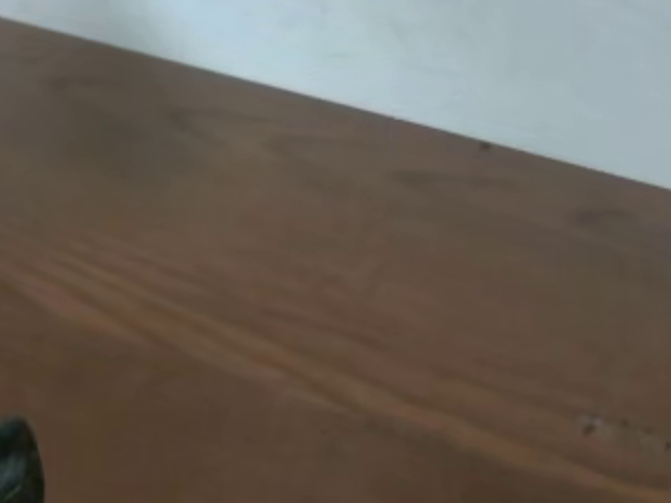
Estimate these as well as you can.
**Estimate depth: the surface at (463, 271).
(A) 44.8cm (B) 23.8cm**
A

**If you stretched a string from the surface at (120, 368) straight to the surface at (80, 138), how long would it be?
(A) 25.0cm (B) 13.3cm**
A

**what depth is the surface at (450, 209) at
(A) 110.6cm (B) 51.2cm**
B

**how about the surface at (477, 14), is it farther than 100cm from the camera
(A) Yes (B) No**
B

